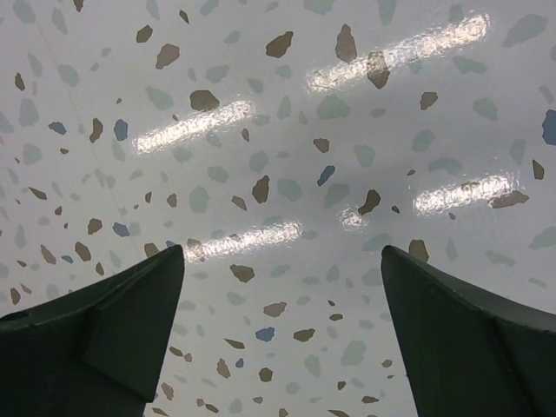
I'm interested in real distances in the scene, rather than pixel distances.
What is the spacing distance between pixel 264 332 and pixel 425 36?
23.4 centimetres

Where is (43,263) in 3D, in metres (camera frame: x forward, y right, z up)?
(0.312, -0.223, -0.046)

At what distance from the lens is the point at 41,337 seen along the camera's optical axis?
6.3cm

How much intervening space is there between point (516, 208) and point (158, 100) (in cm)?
24.2

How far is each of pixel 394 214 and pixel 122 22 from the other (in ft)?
0.724

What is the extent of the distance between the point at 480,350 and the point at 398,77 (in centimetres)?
16.5

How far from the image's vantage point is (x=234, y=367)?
0.297 metres

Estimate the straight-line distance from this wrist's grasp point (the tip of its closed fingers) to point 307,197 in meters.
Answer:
0.090

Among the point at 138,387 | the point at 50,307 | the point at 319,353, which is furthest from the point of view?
the point at 319,353

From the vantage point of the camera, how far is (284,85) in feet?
0.700

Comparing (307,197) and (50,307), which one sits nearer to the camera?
(50,307)

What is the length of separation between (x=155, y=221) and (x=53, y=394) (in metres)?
0.210

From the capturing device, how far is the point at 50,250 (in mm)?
305

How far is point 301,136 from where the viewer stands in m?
0.221

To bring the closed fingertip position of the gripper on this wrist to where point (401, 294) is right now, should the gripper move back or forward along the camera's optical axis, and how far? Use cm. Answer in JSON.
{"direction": "back", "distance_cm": 2.4}

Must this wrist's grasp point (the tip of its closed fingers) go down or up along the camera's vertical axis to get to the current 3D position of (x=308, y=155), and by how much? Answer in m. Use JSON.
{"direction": "up", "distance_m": 0.056}

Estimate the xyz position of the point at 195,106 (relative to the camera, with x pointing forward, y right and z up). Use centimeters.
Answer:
(23.1, -6.0, 7.3)

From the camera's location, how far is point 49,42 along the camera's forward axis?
24.1cm

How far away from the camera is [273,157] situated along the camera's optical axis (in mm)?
230

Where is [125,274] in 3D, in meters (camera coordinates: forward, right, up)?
(0.109, -0.051, -0.019)

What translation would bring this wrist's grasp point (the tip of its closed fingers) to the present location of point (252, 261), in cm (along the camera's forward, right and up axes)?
(11.0, -2.3, -1.8)

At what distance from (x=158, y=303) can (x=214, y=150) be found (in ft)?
0.460

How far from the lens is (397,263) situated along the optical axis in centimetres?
13.1

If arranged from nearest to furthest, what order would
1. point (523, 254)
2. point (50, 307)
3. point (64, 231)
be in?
point (50, 307)
point (523, 254)
point (64, 231)

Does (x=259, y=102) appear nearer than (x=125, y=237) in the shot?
Yes

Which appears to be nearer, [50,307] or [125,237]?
[50,307]

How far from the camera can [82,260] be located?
0.300 m
